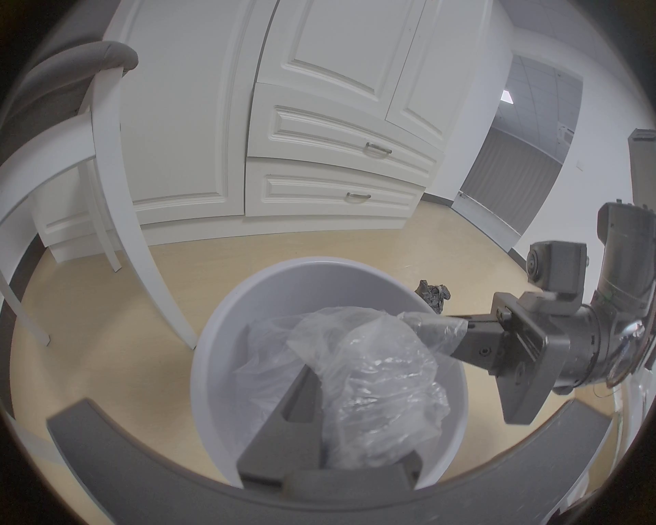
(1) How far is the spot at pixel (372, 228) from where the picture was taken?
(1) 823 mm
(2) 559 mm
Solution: 1
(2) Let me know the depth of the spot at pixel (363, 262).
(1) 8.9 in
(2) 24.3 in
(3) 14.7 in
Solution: 2
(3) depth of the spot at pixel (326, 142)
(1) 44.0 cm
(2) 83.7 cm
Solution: 1
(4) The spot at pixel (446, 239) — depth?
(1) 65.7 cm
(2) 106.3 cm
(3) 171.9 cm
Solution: 2
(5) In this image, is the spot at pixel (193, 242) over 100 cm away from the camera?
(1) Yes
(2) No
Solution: 2
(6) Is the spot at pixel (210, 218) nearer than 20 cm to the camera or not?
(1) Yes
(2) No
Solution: 2
